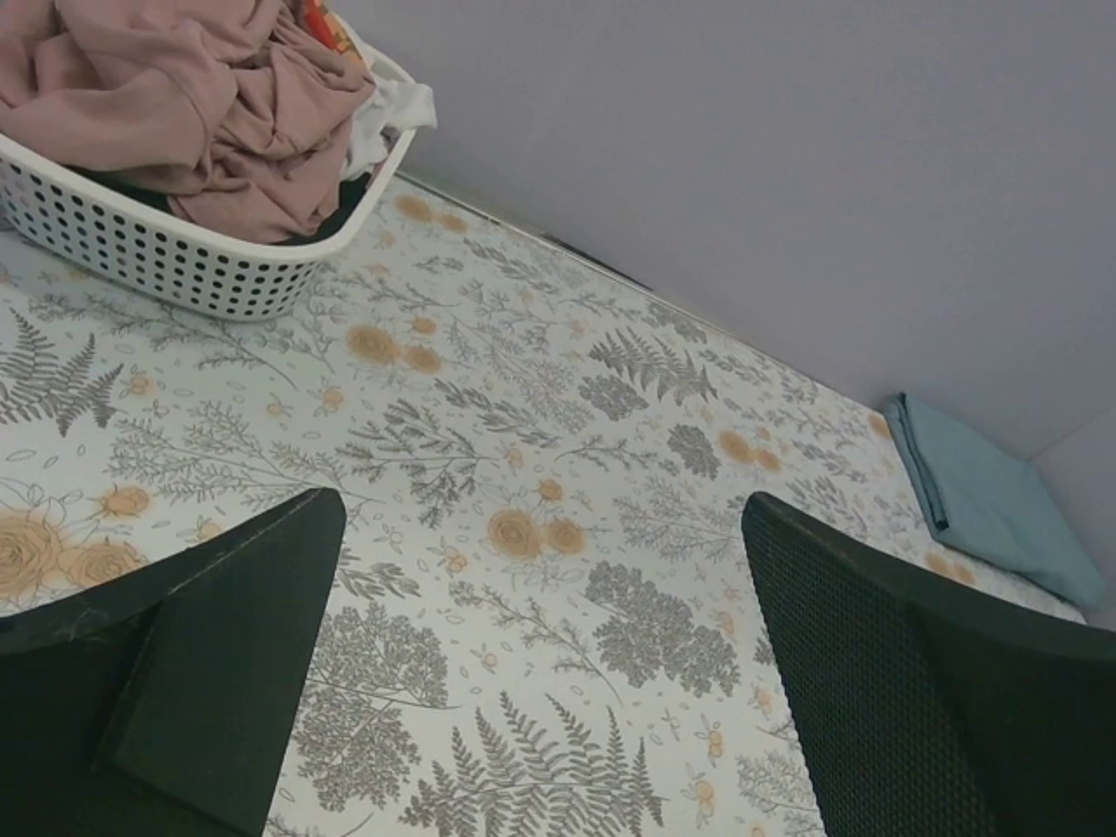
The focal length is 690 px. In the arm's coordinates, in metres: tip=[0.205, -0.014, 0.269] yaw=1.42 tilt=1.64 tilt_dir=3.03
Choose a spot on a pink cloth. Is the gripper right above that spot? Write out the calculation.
Pink cloth: pixel (215, 105)
Spot straight below the gripper: (277, 805)
Error right in the image ≈ -0.154 m
Error up in the image ≈ 0.308 m
Image right, in the arm's axes = (cos(yaw), sin(yaw)) = (cos(1.42), sin(1.42)) = (0.150, 0.989)
Image up, in the arm's axes = (-sin(yaw), cos(yaw)) = (-0.989, 0.150)
Move = error right × image right + error up × image up = -0.154 × (0.150, 0.989) + 0.308 × (-0.989, 0.150) = (-0.328, -0.106) m
Goal = tip + move = (0.205, -0.014) + (-0.328, -0.106) = (-0.123, -0.120) m
Length of the move = √((-0.328)² + (-0.106)²) = 0.345 m
Lined up (within 0.02 m)? 0.345 ≥ 0.02, so no
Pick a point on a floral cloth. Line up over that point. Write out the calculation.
Floral cloth: pixel (544, 445)
Spot straight below the gripper: (277, 805)
Error right in the image ≈ 0.130 m
Error up in the image ≈ 0.276 m
Image right, in the arm's axes = (cos(yaw), sin(yaw)) = (cos(1.42), sin(1.42)) = (0.150, 0.989)
Image up, in the arm's axes = (-sin(yaw), cos(yaw)) = (-0.989, 0.150)
Move = error right × image right + error up × image up = 0.130 × (0.150, 0.989) + 0.276 × (-0.989, 0.150) = (-0.253, 0.170) m
Goal = tip + move = (0.205, -0.014) + (-0.253, 0.170) = (-0.048, 0.156) m
Length of the move = √((-0.253)² + 0.170²) = 0.305 m
Lined up before the move (within 0.02 m)? 0.305 ≥ 0.02, so no
